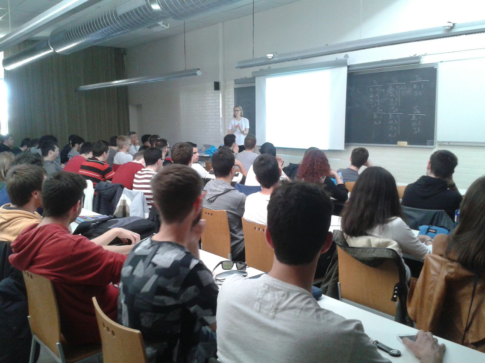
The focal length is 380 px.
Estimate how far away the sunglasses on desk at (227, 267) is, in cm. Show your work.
Edge pixels: (214, 267), (246, 265)
Real span ≈ 17.7 cm
Span in the image = √((246 - 214)² + (267 - 265)²) = 32 px
Distance from the camera = focal length × real span / span in the image = 380 × 17.7 / 32 = 210.2 cm
